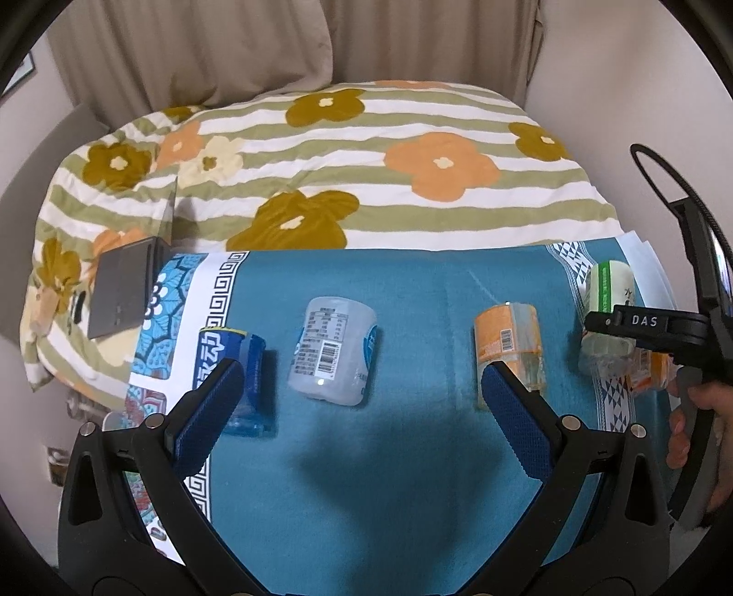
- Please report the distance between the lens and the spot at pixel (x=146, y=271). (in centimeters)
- 55.7cm
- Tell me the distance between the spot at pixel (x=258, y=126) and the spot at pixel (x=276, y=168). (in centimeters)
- 25.2cm
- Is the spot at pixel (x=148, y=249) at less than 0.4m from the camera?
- no
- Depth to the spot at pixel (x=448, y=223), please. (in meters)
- 0.552m
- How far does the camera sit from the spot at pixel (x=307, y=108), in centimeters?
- 79.2cm
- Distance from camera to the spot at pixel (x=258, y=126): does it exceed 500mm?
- yes
